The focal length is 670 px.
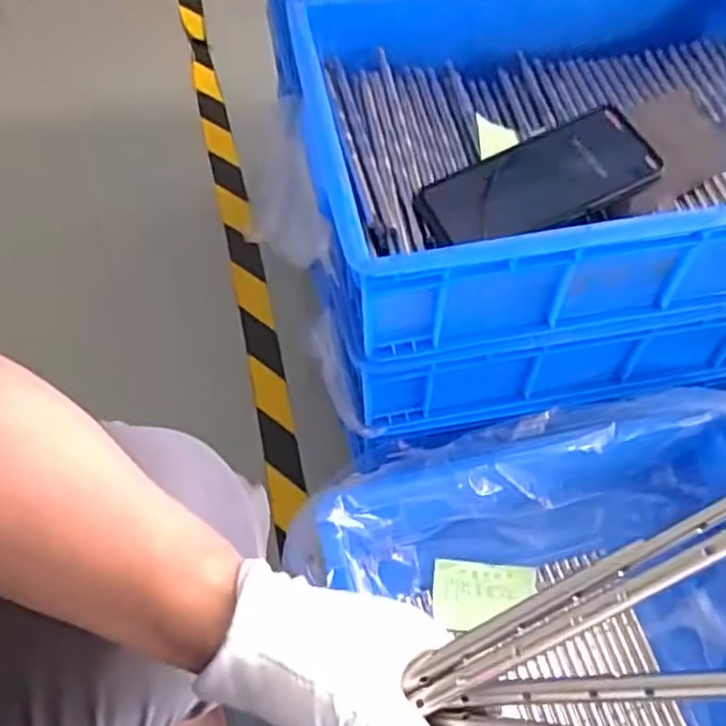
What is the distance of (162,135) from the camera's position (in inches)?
51.15

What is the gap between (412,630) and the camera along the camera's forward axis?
26.2cm

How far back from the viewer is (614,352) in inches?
22.27

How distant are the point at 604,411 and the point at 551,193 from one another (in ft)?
0.686

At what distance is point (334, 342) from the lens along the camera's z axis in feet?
2.054

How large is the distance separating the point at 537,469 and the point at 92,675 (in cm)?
39.7

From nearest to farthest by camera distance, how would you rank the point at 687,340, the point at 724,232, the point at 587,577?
the point at 587,577
the point at 724,232
the point at 687,340

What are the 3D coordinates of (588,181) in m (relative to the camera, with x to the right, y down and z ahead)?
(0.162, -0.125, 0.491)

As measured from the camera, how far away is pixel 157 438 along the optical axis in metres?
0.393

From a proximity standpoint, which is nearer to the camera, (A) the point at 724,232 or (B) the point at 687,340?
(A) the point at 724,232

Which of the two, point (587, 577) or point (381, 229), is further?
point (381, 229)

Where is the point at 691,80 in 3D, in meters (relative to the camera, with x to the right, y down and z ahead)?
(0.284, -0.236, 0.597)

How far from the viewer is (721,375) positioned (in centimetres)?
63.4

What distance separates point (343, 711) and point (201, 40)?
137.1 centimetres

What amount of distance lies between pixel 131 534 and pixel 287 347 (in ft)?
2.168

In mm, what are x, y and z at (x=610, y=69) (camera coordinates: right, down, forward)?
(218, -250, 611)

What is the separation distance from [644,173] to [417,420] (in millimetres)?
264

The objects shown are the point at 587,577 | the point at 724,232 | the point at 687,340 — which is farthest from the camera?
the point at 687,340

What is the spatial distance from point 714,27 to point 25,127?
4.256ft

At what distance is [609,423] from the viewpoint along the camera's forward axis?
1.891 ft

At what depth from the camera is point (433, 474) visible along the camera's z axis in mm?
570

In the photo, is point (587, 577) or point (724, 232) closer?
point (587, 577)

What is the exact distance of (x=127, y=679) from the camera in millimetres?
312
